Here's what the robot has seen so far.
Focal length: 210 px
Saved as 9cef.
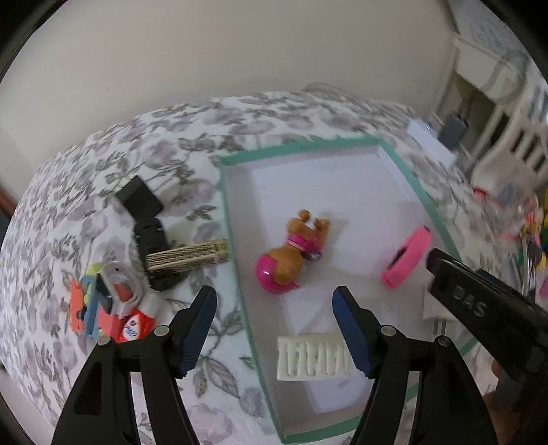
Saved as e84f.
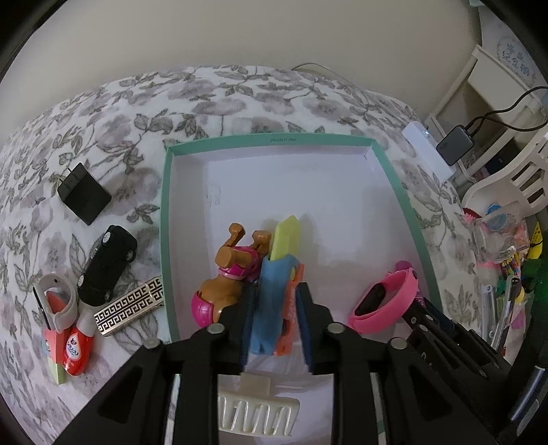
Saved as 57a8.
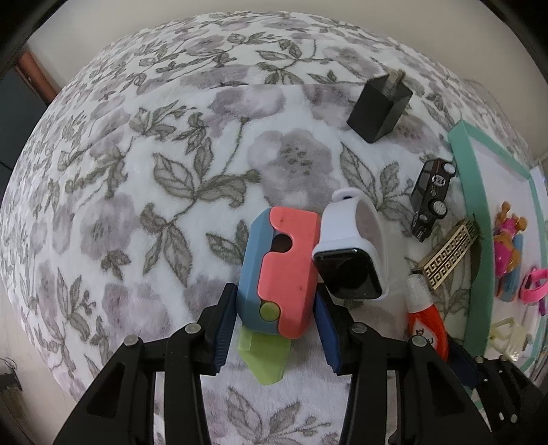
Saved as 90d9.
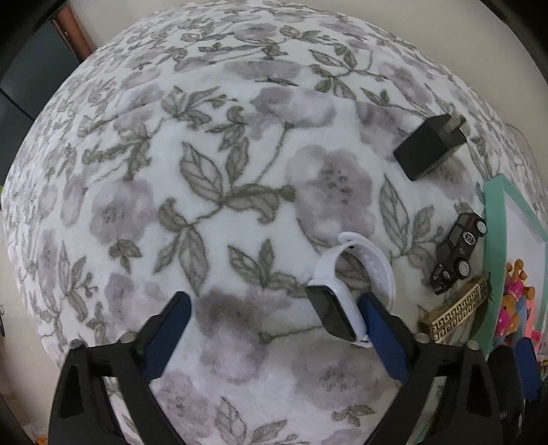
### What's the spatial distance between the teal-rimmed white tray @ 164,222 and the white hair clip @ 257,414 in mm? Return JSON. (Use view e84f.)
{"value_mm": 147}

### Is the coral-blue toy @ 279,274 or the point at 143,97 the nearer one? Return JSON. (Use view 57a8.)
{"value": "coral-blue toy @ 279,274"}

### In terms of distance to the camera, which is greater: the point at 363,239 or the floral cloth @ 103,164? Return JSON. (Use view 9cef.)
{"value": "floral cloth @ 103,164"}

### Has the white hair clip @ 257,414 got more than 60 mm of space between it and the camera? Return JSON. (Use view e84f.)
{"value": true}

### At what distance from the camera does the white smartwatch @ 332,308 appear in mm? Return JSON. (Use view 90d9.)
{"value_mm": 96}

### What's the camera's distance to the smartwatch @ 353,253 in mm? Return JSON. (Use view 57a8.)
{"value_mm": 90}

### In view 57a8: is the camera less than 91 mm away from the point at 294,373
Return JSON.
{"value": false}

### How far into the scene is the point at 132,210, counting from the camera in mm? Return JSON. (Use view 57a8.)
{"value_mm": 140}

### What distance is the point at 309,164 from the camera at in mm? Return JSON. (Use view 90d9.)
{"value_mm": 139}

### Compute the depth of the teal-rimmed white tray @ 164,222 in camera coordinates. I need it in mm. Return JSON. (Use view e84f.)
{"value_mm": 146}

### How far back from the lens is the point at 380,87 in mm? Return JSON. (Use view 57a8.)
{"value_mm": 107}

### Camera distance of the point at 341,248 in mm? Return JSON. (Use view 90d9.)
{"value_mm": 112}

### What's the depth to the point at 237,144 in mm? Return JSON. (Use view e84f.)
{"value_mm": 191}

